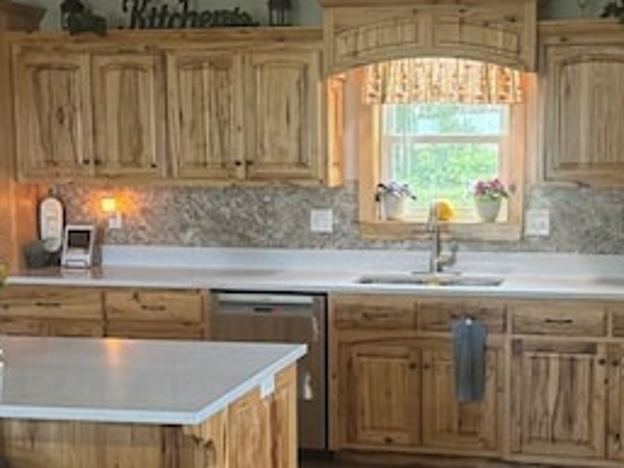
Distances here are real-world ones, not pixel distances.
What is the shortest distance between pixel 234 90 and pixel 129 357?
2425mm

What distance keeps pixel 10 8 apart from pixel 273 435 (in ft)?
11.5

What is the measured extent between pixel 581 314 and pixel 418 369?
842 mm

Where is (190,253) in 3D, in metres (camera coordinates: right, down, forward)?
(-0.69, 0.11, 6.14)

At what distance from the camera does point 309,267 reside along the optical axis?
5925 millimetres

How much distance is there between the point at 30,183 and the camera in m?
6.11

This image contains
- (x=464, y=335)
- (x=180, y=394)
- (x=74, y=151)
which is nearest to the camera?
(x=180, y=394)

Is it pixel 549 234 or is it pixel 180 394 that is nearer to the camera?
pixel 180 394

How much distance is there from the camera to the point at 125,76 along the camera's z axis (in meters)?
5.78

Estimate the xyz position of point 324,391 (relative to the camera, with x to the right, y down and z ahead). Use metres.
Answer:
(0.06, 0.79, 5.28)

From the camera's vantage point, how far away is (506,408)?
5066 millimetres

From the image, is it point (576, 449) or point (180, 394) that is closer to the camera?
point (180, 394)

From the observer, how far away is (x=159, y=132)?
5758 millimetres

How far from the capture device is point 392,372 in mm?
5204

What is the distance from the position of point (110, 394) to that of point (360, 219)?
3036 millimetres

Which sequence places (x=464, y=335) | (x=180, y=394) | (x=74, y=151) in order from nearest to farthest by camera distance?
(x=180, y=394) < (x=464, y=335) < (x=74, y=151)

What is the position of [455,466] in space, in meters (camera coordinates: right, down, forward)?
(0.72, 1.16, 5.19)

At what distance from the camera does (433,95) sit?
18.4ft

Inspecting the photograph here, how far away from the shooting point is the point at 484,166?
5.73 metres

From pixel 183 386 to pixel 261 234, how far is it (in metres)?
3.01

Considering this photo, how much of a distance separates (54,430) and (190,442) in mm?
435

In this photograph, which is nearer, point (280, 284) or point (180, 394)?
point (180, 394)

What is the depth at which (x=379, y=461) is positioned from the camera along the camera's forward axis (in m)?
5.29
